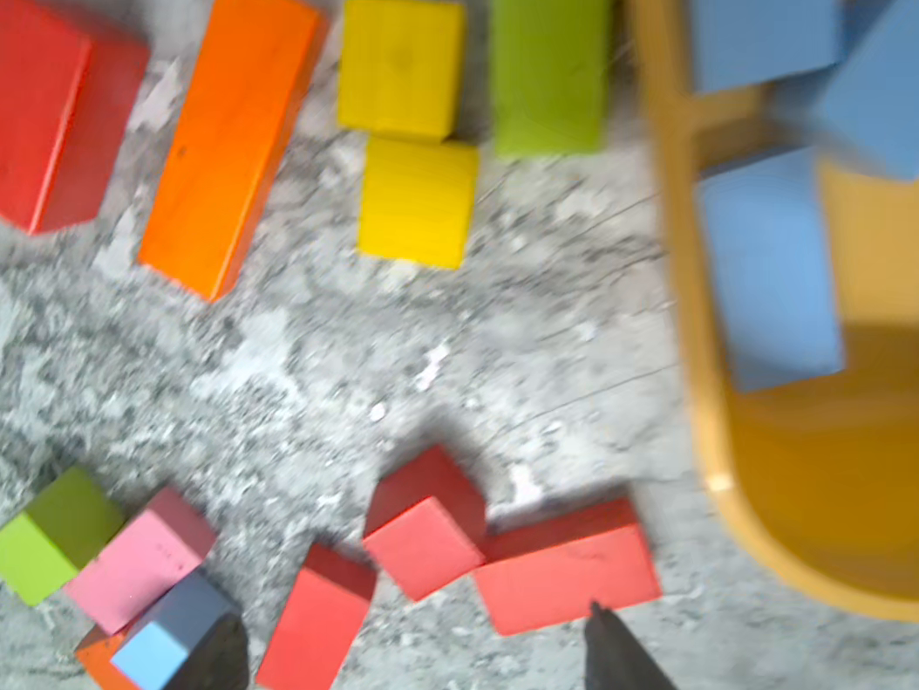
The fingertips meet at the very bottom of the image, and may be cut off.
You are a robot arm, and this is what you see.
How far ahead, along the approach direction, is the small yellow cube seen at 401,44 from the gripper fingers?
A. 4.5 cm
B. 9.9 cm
B
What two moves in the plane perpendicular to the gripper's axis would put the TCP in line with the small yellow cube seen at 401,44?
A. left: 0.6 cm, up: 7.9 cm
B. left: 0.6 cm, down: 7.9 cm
A
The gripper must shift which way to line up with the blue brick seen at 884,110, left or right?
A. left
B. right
B
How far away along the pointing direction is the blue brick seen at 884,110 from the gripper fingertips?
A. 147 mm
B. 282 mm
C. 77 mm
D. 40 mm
C
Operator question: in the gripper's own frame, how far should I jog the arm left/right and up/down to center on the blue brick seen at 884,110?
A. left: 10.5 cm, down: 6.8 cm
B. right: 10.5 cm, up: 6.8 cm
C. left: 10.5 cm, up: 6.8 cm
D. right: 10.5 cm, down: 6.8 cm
B
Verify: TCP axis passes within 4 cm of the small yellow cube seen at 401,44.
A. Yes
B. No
B
